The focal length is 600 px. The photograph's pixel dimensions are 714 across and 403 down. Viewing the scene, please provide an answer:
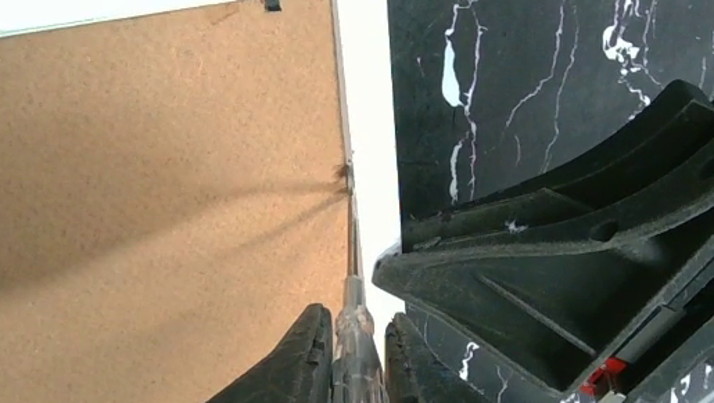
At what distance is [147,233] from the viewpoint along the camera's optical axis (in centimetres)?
17.4

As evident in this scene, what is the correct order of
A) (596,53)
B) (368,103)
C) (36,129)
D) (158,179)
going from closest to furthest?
(36,129) < (158,179) < (368,103) < (596,53)

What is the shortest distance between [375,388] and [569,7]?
213 mm

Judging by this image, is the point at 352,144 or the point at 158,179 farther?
the point at 352,144

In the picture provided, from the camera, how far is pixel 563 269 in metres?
0.19

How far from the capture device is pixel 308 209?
0.20 meters

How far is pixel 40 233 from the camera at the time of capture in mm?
158

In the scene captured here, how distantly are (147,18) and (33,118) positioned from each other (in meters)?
0.04

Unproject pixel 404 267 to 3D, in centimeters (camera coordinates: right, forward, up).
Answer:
(1.7, 21.0, -2.4)

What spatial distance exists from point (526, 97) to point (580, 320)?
112 mm

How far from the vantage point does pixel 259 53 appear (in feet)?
0.58

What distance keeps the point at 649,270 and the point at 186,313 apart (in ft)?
0.47

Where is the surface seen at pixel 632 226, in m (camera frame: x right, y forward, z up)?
(0.081, 0.173, -0.007)

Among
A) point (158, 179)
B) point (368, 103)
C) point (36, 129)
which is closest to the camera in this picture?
point (36, 129)

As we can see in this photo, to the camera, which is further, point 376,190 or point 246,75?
point 376,190

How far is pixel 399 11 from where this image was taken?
221 millimetres

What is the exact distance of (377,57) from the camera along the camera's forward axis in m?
0.19

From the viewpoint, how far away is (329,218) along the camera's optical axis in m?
0.21

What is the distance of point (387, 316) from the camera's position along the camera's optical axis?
23.0 cm

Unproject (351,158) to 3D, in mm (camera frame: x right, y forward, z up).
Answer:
(-2, 200, 14)

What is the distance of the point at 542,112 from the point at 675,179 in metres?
0.11

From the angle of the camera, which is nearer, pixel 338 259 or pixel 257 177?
pixel 257 177

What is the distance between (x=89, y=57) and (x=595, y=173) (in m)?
0.16
